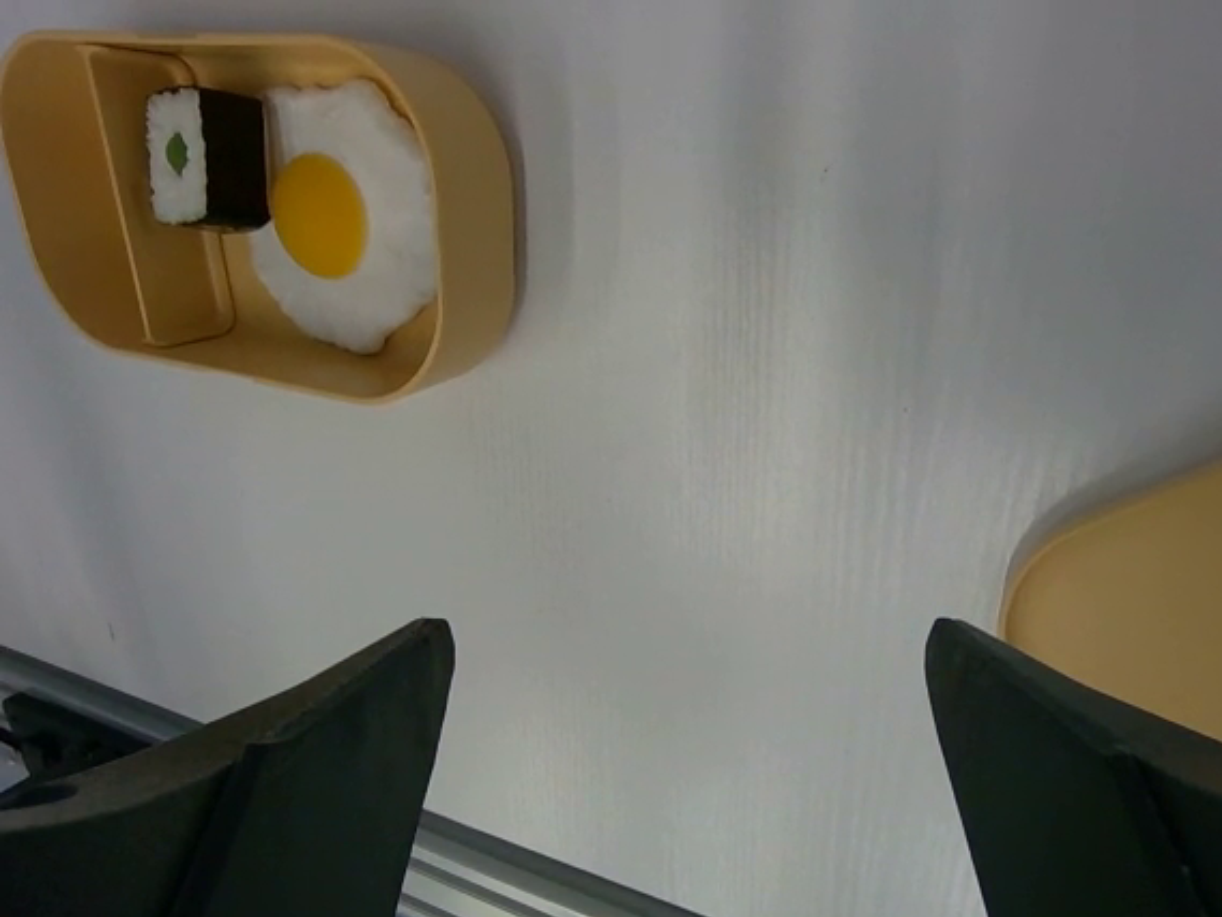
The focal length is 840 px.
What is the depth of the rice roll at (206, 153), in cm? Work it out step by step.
Physical size: about 4.1 cm
Endpoints: (204, 88), (209, 225)
Size in pixels = sqrt((209 - 204)^2 + (225 - 88)^2) = 137 px
Distance = focal length * physical size / size in pixels = 840 * 4.1 / 137 = 25.1 cm
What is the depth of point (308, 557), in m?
0.367
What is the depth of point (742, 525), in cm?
27.0
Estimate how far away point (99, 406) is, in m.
0.390
